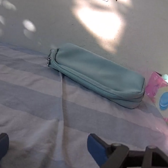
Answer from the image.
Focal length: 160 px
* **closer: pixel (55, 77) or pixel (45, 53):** pixel (55, 77)
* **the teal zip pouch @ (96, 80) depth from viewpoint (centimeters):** 32.9
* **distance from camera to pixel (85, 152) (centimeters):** 17.1
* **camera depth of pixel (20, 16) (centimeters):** 41.6
